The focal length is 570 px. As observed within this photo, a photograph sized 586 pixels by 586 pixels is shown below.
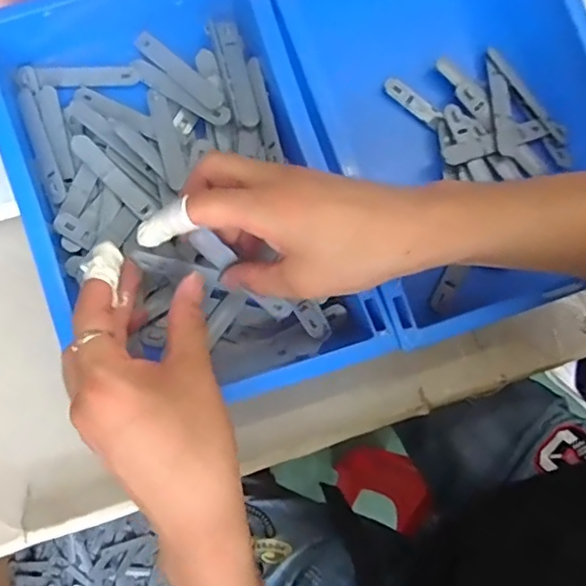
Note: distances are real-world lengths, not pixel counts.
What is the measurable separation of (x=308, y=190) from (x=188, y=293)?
8.9 centimetres

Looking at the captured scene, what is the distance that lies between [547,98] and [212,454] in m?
0.385

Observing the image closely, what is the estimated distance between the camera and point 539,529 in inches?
15.52

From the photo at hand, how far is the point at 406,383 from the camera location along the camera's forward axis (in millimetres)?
469

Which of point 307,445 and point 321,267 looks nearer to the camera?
point 321,267

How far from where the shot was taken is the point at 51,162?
400 mm

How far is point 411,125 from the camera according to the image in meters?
0.466

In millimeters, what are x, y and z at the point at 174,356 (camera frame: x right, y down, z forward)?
(-64, 34, 297)

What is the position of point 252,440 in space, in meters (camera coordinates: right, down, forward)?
(-0.034, 0.116, 0.442)

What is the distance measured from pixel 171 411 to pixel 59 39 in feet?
1.045

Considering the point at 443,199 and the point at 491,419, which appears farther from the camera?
the point at 491,419

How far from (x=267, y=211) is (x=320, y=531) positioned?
439 mm

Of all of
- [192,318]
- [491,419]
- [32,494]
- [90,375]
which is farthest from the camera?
[491,419]

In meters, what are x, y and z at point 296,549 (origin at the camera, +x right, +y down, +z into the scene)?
(0.000, 0.275, 0.611)

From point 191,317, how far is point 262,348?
10.4 centimetres

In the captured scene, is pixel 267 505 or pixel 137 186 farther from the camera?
pixel 267 505

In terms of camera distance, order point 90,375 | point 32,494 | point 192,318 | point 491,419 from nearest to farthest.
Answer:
1. point 90,375
2. point 192,318
3. point 32,494
4. point 491,419

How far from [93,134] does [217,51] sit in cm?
11.6

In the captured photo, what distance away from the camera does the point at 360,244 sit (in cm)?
32.1

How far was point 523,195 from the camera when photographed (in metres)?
0.339

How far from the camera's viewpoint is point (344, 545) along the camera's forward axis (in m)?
0.591

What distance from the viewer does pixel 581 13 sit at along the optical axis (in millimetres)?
445

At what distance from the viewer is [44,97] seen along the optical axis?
409 mm
